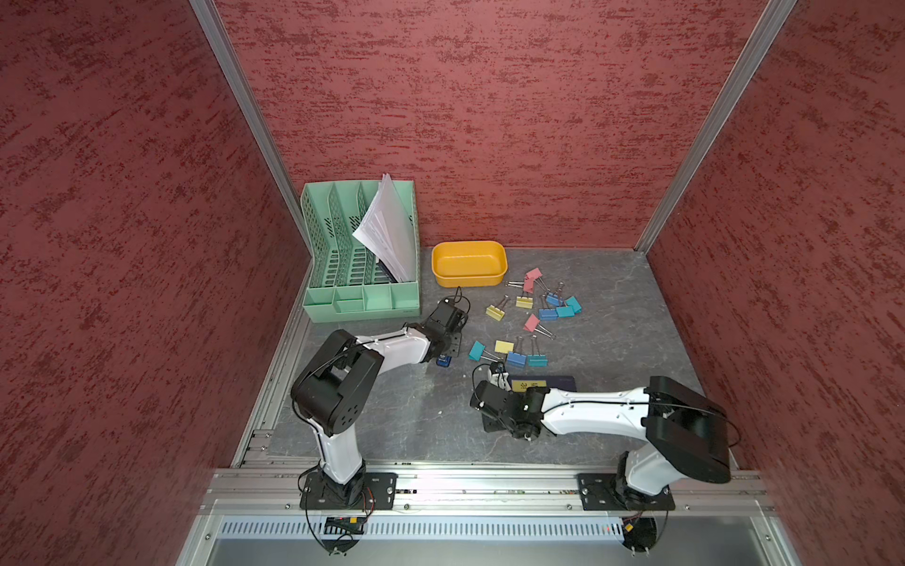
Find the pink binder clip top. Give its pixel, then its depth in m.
(535, 273), 1.138 m
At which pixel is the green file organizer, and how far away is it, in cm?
(348, 280), 113.2 cm
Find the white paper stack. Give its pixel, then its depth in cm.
(386, 225), 95.2 cm
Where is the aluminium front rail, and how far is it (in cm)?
(540, 491), 76.7 cm
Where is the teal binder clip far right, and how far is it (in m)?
(573, 302), 1.059 m
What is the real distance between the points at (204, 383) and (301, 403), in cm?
40.5
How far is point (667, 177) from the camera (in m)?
1.04
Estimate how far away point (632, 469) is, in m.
0.62
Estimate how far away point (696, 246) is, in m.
0.99
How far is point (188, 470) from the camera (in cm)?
70.1
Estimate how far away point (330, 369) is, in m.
0.55
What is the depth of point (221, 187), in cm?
79.1
